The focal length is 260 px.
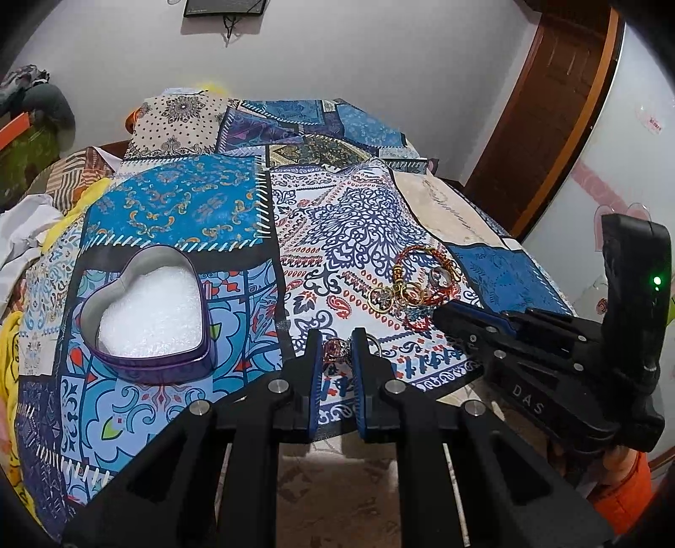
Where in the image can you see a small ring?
(336,350)

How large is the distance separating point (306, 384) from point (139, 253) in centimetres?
16.5

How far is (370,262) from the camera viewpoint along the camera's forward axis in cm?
19.5

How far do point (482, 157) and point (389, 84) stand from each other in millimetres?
1052

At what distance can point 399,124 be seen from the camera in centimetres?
153.1

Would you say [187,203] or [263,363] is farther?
[187,203]

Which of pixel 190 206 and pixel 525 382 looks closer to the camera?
pixel 525 382

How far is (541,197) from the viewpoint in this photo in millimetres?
907

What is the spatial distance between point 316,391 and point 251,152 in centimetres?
43.8

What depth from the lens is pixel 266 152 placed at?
41.1 centimetres

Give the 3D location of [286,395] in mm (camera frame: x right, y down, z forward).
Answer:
(-16, 38, 74)

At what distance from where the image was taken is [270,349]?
0.136 m

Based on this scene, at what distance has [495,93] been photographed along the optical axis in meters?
1.423

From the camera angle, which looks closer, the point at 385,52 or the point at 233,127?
the point at 233,127

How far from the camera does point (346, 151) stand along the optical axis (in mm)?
490

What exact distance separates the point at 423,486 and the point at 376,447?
0.064m

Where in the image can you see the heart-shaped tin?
(147, 310)

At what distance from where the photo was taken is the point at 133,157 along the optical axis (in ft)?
1.242

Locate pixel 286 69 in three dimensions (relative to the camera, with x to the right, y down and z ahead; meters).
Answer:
(-0.276, -1.082, 1.050)
